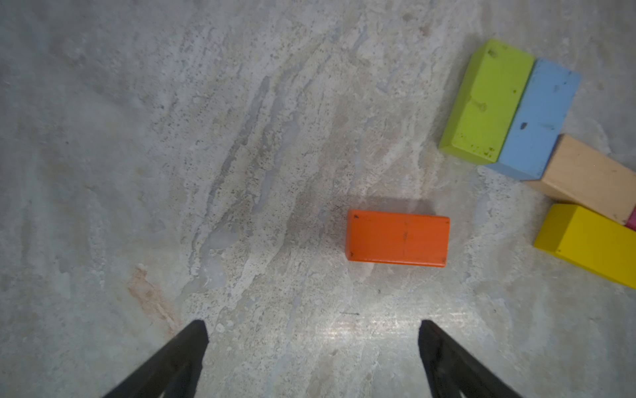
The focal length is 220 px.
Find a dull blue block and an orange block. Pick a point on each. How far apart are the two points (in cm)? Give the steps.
Dull blue block: at (553, 82), depth ≈ 12.8 cm
Orange block: at (392, 238), depth ≈ 13.2 cm
Difference in the image plane ≈ 12.5 cm
Depth difference = 13.2 − 12.8 = 0.4 cm
Straight-line distance = √(difference in the image plane² + depth difference²) = √(12.5² + 0.4²) = 12.5 cm
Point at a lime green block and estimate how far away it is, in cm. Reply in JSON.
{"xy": [500, 65], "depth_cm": 12.6}
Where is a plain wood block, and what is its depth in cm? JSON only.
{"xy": [566, 180], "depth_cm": 13.2}
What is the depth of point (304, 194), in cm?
14.5
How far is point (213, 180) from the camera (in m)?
0.144
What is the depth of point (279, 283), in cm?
14.9
